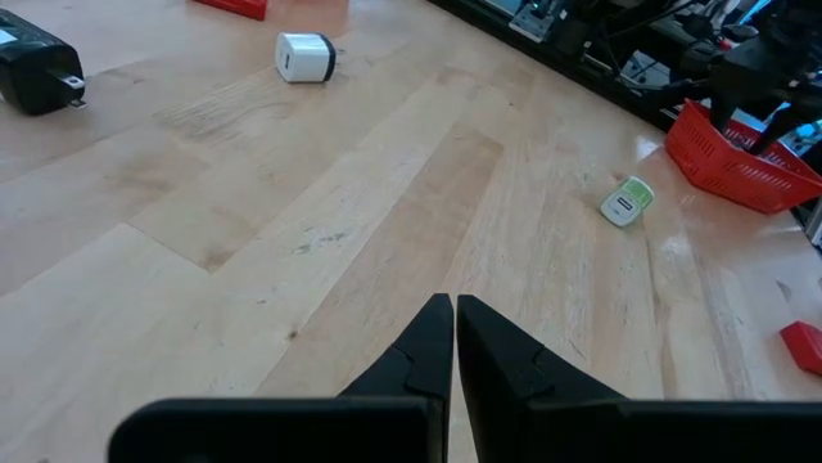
How far should the jaws open to grab the white charger @ [306, 53] in centimetres? Tell me briefly.
The white charger @ [306, 53]: about 4.4 cm.

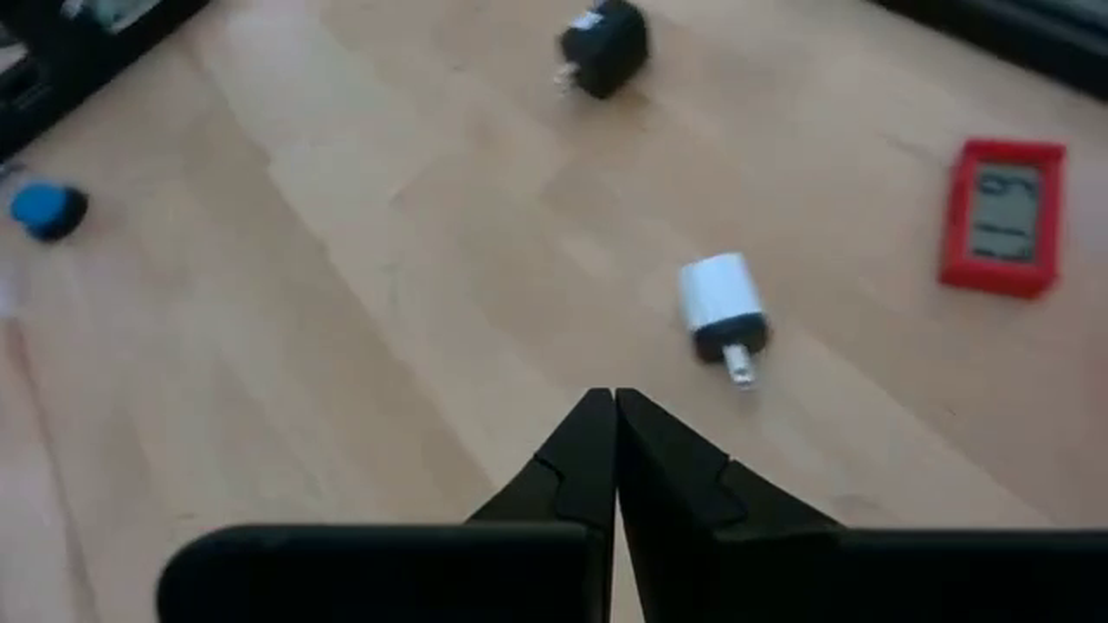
How far should the jaws open to grab the white plug @ [724, 317] in centimetres? Tell me briefly.
The white plug @ [724, 317]: about 2.7 cm.

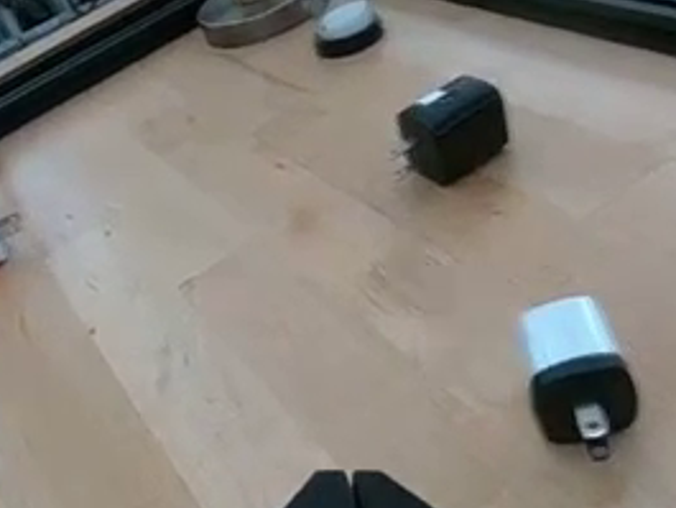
How far should the jaws open to grab the small white power adapter @ [582, 391] in centimetres? Tell me briefly.
The small white power adapter @ [582, 391]: about 2.7 cm.

